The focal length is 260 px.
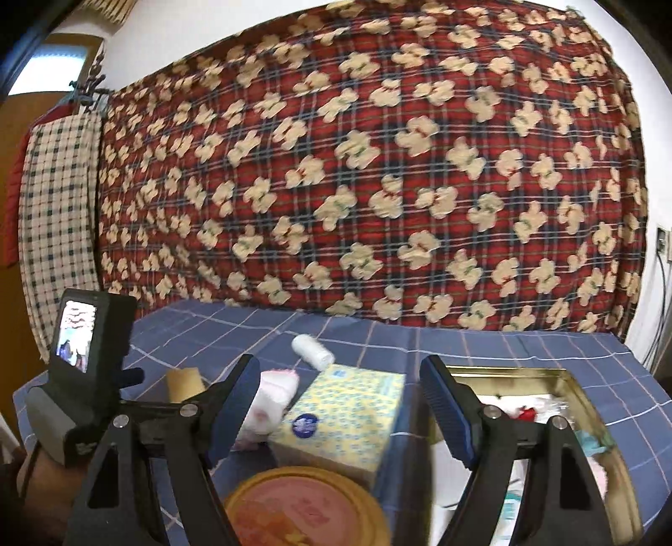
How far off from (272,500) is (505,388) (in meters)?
0.295

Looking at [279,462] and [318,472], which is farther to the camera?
[279,462]

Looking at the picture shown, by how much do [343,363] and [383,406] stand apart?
0.170 m

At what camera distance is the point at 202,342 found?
42.5cm

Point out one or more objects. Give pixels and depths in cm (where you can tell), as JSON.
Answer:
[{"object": "white roll", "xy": [313, 351], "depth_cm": 37.1}, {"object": "rolled cloth", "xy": [273, 399]}, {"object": "tissue box", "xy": [348, 416], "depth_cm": 20.4}, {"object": "round pink lid", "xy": [302, 508], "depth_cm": 11.8}, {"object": "gold tin", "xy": [587, 403]}]

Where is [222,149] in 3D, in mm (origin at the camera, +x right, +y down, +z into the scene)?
(-257, -308, 464)

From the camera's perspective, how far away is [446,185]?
1.313 feet

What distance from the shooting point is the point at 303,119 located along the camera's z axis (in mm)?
417

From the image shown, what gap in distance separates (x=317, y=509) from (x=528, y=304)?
0.523 metres

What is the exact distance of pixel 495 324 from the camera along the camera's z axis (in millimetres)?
464

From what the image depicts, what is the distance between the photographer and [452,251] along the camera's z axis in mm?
440

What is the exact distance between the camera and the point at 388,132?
1.259ft

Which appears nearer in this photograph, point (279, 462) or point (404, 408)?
point (279, 462)

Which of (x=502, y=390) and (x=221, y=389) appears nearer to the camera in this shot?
(x=221, y=389)

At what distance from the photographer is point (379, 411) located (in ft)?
0.687

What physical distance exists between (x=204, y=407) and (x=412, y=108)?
19.31 inches

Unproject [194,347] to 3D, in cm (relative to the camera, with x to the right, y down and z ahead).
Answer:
(-26.1, 10.5, 40.6)

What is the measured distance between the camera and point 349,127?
39.7 cm
